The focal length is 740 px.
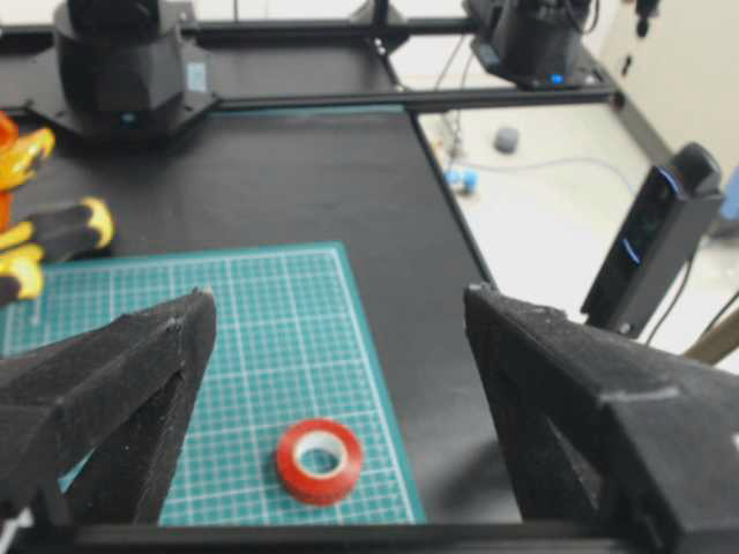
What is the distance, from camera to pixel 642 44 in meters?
2.15

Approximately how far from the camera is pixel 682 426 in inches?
3.55

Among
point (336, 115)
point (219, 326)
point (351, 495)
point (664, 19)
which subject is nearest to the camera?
point (351, 495)

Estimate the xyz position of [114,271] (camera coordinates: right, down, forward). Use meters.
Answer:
(-0.212, -0.001, 0.648)

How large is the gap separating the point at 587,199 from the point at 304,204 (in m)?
1.50

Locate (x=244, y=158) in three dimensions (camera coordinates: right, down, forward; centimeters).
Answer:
(-11.7, -12.0, 77.3)

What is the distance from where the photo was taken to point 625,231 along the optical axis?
0.46 meters

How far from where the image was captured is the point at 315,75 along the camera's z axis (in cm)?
89.3

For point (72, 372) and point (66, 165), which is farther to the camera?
point (66, 165)

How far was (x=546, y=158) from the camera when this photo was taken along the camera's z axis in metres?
2.16

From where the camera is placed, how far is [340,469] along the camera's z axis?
1.704 feet

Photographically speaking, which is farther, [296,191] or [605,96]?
[605,96]

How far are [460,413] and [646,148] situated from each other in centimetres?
187.1

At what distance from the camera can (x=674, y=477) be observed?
3.49 inches

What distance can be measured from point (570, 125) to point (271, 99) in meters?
1.68

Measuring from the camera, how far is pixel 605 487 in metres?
0.10

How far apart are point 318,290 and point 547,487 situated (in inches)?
21.21

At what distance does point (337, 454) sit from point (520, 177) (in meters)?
1.67

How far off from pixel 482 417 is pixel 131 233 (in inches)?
14.06

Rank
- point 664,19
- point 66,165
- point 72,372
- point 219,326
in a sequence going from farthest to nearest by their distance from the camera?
point 664,19
point 66,165
point 219,326
point 72,372

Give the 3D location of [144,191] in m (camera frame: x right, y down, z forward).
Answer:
(-0.207, -0.080, 0.722)

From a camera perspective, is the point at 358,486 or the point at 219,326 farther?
the point at 219,326

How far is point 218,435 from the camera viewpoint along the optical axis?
1.804 feet
